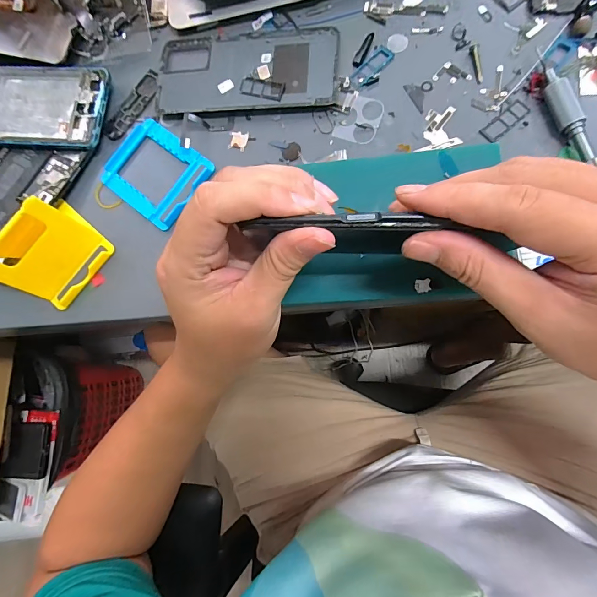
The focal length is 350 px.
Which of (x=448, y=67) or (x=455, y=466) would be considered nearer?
(x=448, y=67)

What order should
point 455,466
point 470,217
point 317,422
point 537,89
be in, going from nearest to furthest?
point 470,217 → point 537,89 → point 455,466 → point 317,422

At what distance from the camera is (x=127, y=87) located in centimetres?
32.3

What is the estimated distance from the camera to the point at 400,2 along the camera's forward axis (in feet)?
0.968

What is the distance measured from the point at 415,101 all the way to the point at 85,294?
31.6 cm

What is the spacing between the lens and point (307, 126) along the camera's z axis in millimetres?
293

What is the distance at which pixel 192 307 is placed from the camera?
0.196 metres

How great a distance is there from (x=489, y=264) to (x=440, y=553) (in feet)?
0.838

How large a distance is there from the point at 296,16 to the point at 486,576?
1.556 feet

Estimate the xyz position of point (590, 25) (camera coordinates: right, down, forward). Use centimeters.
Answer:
(21.4, -20.0, 26.0)

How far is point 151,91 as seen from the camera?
31.8 centimetres

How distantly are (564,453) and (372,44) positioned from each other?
0.482m

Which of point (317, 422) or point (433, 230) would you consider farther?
point (317, 422)

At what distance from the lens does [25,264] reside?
281 millimetres

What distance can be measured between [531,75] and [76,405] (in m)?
0.891

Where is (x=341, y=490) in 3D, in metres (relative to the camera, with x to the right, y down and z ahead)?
(0.050, 0.226, 0.416)

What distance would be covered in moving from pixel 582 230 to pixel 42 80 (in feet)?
1.395

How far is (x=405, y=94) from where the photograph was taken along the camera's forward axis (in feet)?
0.931

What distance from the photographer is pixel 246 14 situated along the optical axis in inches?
12.31

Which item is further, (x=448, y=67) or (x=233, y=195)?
(x=448, y=67)

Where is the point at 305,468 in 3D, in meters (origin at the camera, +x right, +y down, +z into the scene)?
(0.009, 0.215, 0.448)

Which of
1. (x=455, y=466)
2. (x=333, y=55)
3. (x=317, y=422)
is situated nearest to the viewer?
(x=333, y=55)

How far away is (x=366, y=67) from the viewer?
0.291m
